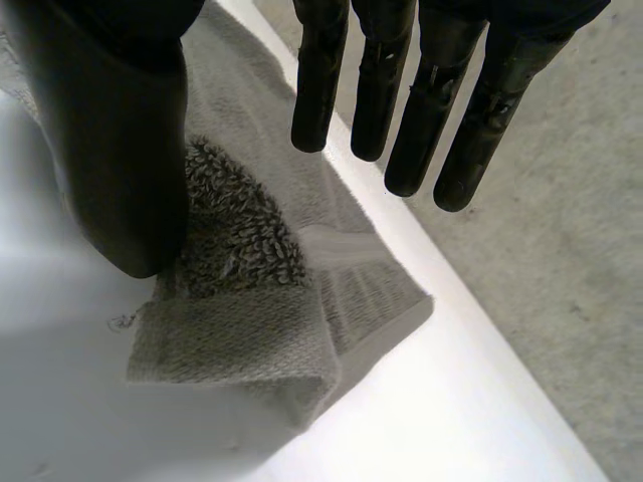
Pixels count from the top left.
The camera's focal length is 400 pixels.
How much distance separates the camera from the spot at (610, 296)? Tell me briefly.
Approximately 21.1 inches.

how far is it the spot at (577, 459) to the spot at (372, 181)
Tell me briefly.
18.1 inches or so.

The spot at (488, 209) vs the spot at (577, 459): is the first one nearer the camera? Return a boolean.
false

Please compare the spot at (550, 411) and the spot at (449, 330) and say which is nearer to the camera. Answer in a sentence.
The spot at (449, 330) is closer.

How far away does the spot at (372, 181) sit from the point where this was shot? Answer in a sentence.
It's roughly 24.3 inches from the lens.

